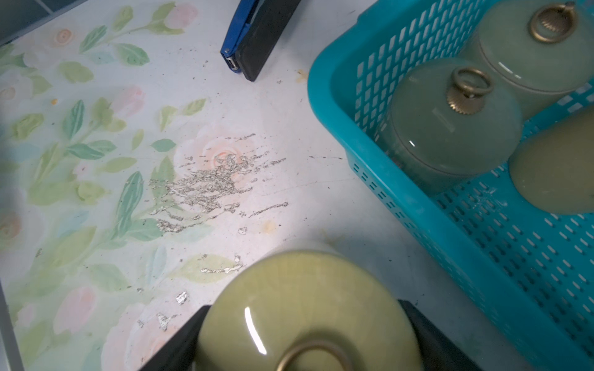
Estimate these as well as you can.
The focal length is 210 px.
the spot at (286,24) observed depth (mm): 265
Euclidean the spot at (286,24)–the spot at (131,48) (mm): 206
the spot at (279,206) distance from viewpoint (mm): 214
